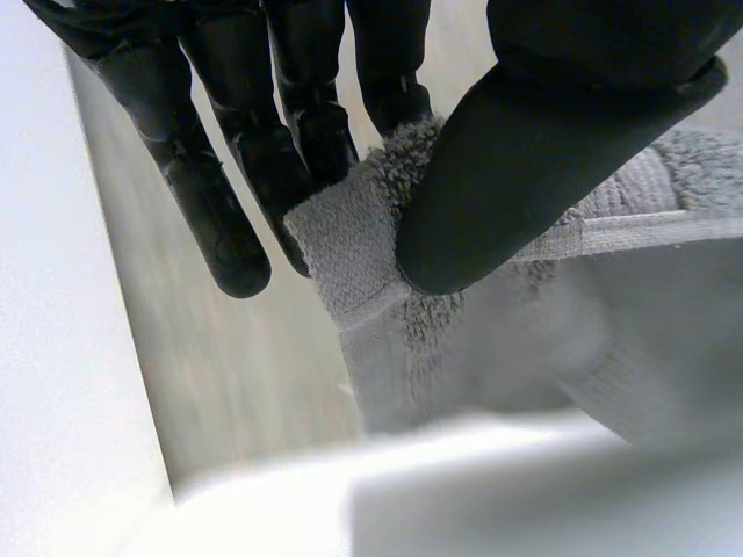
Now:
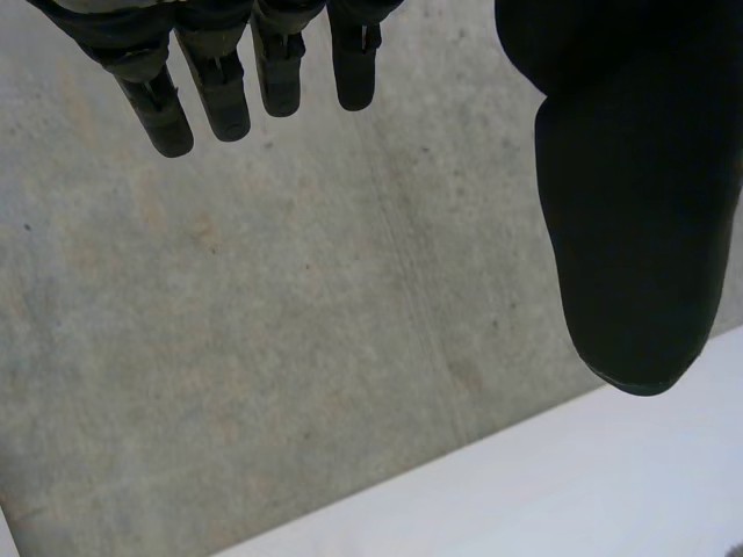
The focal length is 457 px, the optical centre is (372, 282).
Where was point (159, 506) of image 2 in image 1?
[282, 400]
